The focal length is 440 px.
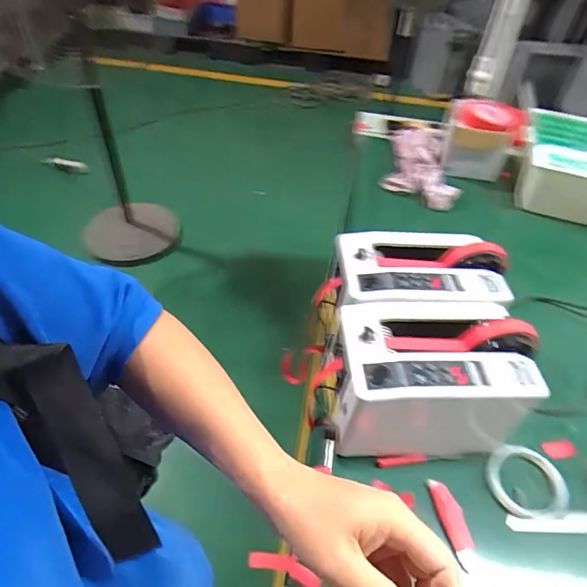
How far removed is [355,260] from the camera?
608 millimetres

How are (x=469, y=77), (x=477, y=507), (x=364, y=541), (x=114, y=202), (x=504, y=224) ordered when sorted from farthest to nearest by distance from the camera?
(x=114, y=202)
(x=469, y=77)
(x=504, y=224)
(x=477, y=507)
(x=364, y=541)

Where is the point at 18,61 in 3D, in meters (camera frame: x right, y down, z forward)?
(-1.449, -1.221, 2.306)

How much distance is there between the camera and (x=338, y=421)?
1.732 feet

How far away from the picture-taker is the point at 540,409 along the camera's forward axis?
621 mm

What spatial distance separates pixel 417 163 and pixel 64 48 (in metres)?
1.94

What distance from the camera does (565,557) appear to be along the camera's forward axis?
0.49 m

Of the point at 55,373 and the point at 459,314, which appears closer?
the point at 55,373

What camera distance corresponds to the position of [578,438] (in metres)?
0.59

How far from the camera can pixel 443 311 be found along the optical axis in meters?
0.55

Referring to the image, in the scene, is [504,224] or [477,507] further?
[504,224]

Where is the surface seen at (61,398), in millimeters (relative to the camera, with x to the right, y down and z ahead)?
(-142, 64, 268)

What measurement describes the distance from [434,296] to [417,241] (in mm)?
119

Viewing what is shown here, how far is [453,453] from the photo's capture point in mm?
556

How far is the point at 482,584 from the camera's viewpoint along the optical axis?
480 millimetres

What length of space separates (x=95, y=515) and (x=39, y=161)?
2447mm

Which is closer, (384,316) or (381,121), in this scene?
(384,316)

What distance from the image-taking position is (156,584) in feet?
1.22

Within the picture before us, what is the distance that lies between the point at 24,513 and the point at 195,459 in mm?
743

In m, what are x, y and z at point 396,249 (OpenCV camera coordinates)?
(0.152, -0.065, 0.642)

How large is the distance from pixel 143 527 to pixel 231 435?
10.1 centimetres

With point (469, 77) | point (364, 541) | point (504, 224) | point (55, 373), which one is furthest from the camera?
point (469, 77)

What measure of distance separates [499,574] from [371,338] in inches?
11.64
